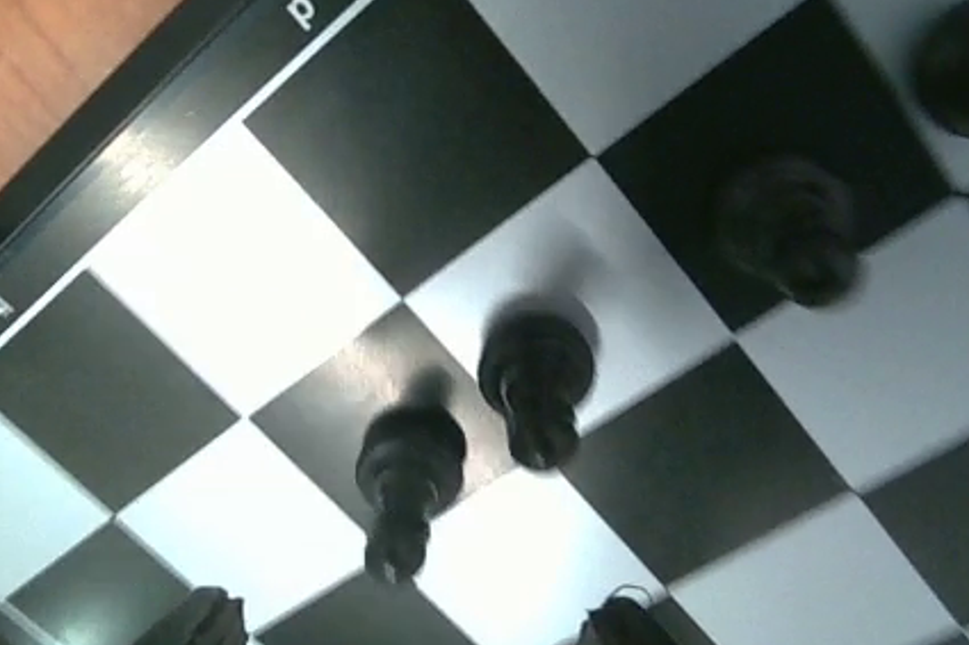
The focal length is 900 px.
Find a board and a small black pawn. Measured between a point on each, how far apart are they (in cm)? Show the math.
Board: pixel (468, 83), depth ≈ 10.8 cm
Small black pawn: pixel (413, 454), depth ≈ 12.5 cm
Difference in the image plane ≈ 4.8 cm
Depth difference = 12.5 − 10.8 = 1.7 cm
Distance = √(difference in the image plane² + depth difference²) = √(4.8² + 1.7²) = 5.1 cm
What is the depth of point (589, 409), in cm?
12.6
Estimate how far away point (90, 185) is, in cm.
11.9
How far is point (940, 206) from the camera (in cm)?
10.8
